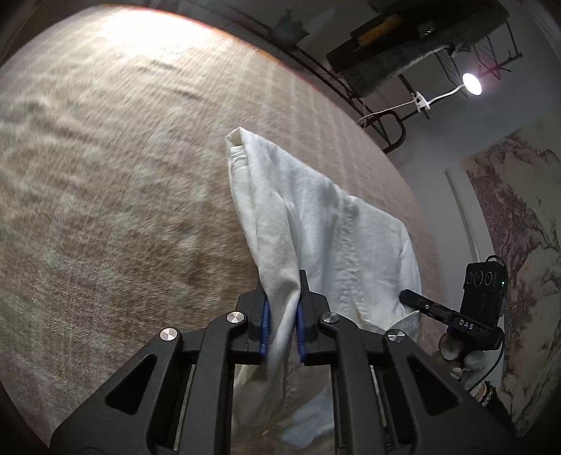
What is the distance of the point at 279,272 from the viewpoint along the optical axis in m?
0.104

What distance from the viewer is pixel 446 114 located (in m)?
1.134

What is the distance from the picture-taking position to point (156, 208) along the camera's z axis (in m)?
0.121

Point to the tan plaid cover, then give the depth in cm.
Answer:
(105, 175), 10.3 cm

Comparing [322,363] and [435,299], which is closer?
[322,363]

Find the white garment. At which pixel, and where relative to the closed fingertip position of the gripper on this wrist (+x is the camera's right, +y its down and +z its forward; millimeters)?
(316, 228), offset (27, -30, 33)

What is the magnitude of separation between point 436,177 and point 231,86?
146.0 cm

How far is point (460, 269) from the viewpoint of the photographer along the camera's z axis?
2.934 feet

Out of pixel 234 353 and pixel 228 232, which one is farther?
pixel 228 232

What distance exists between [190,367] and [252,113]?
0.739ft

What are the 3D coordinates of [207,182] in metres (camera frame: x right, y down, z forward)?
(-0.054, -0.029, 0.151)

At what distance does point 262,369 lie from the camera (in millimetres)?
83

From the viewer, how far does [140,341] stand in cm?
8.7

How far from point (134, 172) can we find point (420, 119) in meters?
1.899

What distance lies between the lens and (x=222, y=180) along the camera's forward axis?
6.29 inches

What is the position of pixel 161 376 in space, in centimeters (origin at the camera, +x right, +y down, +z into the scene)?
(-3.5, 4.6, 4.4)

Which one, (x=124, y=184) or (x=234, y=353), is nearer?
(x=234, y=353)

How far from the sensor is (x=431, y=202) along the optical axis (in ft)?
3.797

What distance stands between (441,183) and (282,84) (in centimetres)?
134.2
